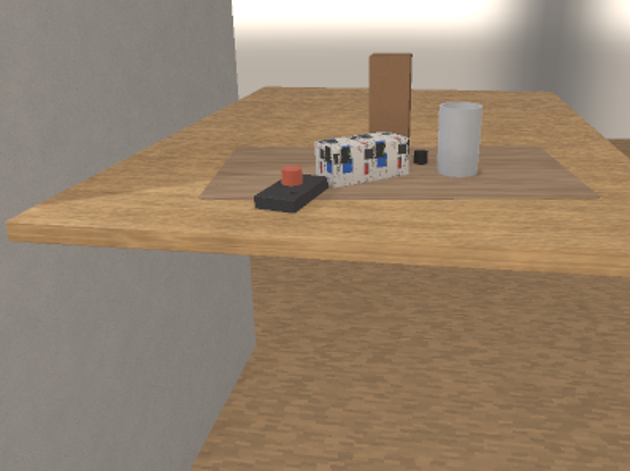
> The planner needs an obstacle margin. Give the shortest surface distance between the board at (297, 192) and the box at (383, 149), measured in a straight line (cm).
0.7
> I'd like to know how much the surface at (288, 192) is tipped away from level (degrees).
3
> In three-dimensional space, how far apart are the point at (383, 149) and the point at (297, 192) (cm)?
16.6
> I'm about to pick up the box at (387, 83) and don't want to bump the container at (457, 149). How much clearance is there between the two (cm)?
5.1
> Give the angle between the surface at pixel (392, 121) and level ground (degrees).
90
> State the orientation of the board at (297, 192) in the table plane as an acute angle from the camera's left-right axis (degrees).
66
